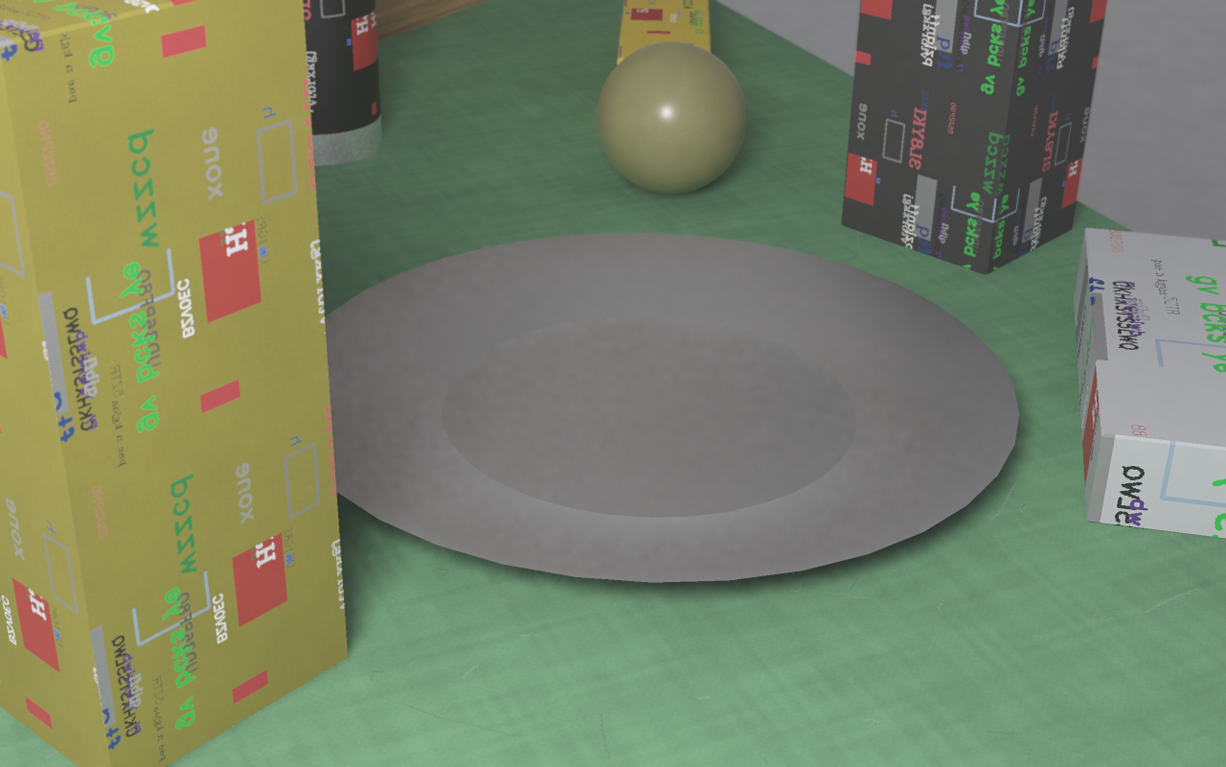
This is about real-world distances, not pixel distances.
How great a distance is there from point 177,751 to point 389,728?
0.053 meters

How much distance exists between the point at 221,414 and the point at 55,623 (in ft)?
0.208

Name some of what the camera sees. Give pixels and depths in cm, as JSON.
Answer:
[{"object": "ball", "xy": [670, 117], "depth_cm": 72.7}]

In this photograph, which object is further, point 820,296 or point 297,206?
point 820,296

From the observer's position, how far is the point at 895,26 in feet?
2.254

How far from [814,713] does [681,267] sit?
0.259m

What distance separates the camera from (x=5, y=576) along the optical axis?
41.2 centimetres

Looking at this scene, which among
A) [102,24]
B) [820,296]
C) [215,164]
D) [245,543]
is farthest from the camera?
[820,296]

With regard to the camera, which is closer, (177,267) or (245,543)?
(177,267)

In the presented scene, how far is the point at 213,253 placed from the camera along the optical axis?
383mm

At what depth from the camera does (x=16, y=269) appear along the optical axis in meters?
0.354

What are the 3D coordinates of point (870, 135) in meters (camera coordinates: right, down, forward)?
(0.107, -0.103, 0.714)

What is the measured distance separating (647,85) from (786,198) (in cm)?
8.6

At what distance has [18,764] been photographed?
0.425m

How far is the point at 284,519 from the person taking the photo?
1.405 ft

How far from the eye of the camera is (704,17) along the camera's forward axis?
873 mm

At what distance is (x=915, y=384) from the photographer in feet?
1.933

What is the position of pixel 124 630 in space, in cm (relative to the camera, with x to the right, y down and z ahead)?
(-11.4, 5.8, 39.9)
